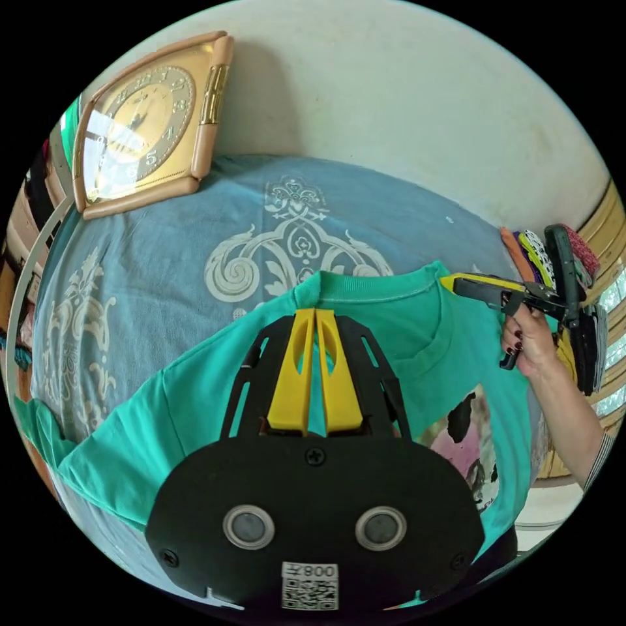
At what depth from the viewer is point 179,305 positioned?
0.249m

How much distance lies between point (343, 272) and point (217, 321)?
0.757 feet

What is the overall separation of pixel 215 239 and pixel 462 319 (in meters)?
0.546

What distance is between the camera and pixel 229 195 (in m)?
0.354

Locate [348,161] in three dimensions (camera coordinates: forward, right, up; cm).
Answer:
(51.6, 11.9, 57.2)

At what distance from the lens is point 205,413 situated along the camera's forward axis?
196mm

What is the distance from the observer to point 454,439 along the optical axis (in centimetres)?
23.9

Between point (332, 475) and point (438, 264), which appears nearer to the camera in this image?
point (332, 475)

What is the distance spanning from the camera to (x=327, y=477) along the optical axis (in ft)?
0.138

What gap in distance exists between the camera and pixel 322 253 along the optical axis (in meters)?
0.334

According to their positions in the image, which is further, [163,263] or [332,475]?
[163,263]

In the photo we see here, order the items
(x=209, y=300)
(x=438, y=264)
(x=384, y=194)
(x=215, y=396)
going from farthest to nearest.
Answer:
1. (x=384, y=194)
2. (x=438, y=264)
3. (x=209, y=300)
4. (x=215, y=396)

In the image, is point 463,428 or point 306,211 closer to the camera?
point 463,428

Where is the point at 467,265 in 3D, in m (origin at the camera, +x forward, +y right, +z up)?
(0.438, 0.469, 0.166)

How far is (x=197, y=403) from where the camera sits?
0.197m

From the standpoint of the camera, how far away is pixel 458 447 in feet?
0.768

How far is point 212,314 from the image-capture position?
0.842 feet

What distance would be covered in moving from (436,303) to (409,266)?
0.332 ft

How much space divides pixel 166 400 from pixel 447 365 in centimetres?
45.7

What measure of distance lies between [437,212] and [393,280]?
0.471 meters

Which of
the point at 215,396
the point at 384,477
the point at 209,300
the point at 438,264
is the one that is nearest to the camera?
the point at 384,477

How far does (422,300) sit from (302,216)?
0.309 meters

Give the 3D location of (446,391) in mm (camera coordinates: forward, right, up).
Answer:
(269, 239, -133)
